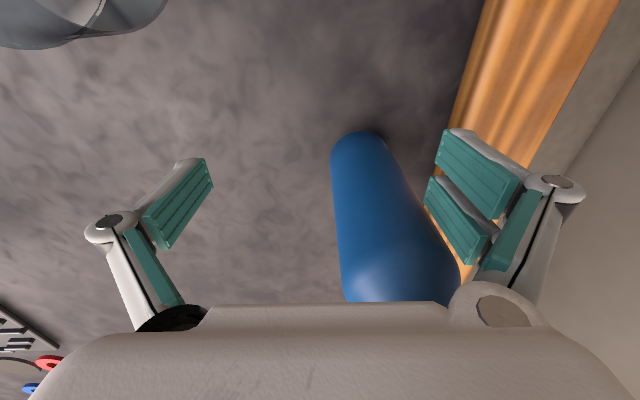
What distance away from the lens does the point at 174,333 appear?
0.127 feet

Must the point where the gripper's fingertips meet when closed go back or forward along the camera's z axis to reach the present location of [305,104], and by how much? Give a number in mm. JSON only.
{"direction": "forward", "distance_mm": 99}

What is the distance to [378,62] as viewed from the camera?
209 mm

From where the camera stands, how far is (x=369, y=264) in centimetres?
11.6

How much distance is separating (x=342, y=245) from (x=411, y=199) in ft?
0.170

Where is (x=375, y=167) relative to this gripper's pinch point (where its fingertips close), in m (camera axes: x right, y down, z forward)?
(0.041, -0.008, 0.048)

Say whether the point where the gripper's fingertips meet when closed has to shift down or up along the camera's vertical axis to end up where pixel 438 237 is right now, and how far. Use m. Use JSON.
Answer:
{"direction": "down", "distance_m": 0.036}

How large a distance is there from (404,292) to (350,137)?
16.2 centimetres

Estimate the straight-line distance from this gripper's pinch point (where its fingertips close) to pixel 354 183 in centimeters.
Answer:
4.8

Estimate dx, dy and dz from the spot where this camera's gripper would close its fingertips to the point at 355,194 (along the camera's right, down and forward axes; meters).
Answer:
(0.023, 0.012, 0.031)

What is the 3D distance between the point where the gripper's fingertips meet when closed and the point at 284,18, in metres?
0.145

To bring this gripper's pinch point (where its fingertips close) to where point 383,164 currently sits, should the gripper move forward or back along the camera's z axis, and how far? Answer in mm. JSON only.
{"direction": "forward", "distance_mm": 52}

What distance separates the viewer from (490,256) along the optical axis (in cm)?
5.4

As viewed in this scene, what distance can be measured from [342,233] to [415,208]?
46 millimetres

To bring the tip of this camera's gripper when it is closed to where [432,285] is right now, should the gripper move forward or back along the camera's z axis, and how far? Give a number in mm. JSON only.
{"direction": "back", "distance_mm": 23}

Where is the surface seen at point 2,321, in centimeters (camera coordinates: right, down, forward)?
(-54.5, 20.9, 41.1)

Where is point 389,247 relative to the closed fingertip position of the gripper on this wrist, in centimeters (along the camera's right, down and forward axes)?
(3.3, 3.9, -1.4)

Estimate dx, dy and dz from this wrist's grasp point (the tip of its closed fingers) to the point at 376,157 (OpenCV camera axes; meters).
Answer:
(0.045, -0.018, 0.061)

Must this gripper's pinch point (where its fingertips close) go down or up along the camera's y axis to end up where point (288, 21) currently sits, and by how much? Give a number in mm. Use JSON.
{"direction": "up", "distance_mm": 127}

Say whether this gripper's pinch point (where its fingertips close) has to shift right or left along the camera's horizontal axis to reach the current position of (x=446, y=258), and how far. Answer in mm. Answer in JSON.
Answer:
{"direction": "right", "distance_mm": 60}
